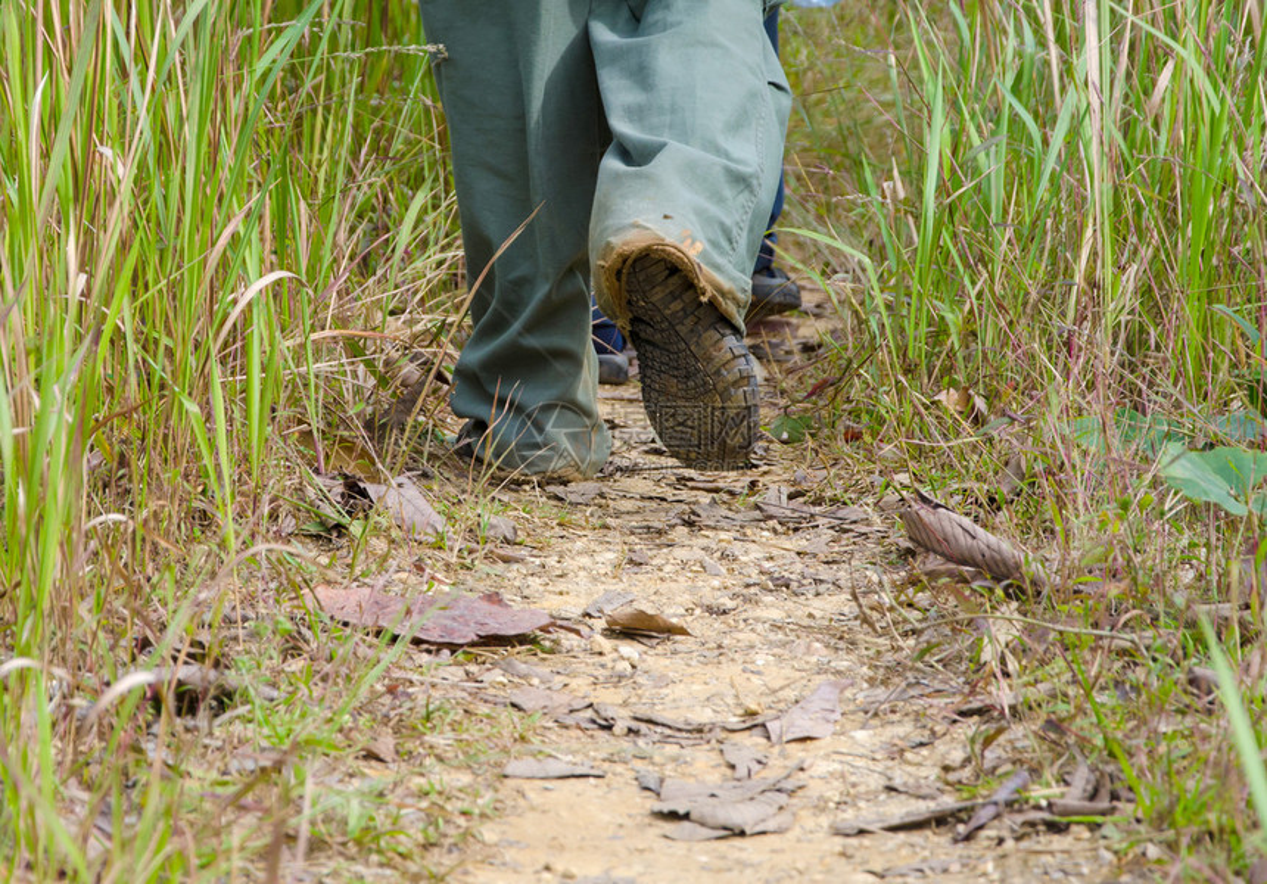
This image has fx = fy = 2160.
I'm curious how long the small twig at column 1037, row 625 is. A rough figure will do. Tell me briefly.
Roughly 0.2 meters.
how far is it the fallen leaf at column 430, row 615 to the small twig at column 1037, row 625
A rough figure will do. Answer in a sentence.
The distance is about 0.6 meters.
